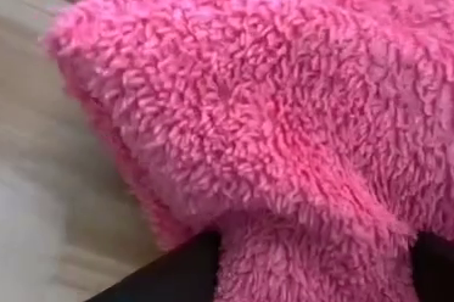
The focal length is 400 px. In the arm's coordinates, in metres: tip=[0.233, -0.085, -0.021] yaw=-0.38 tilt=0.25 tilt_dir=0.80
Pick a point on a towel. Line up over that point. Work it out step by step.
Towel: at (308, 290)
Spot straight below the gripper: (317, 248)
Error right in the picture ~ -0.004 m
Error up in the picture ~ -0.005 m
Picture right, in the arm's axes = (cos(yaw), sin(yaw)) = (cos(-0.38), sin(-0.38)) = (0.929, -0.371)
Picture up, in the arm's axes = (-sin(yaw), cos(yaw)) = (0.371, 0.929)
Move = error right * picture right + error up * picture up = -0.004 * (0.929, -0.371) + (-0.005) * (0.371, 0.929) = (-0.006, -0.003) m
Target = tip + move = (0.233, -0.085) + (-0.006, -0.003) = (0.227, -0.088) m
Distance to move = sqrt((-0.006)**2 + (-0.003)**2) = 0.007 m
Lined up already (within 0.02 m)? 0.007 < 0.02, so yes
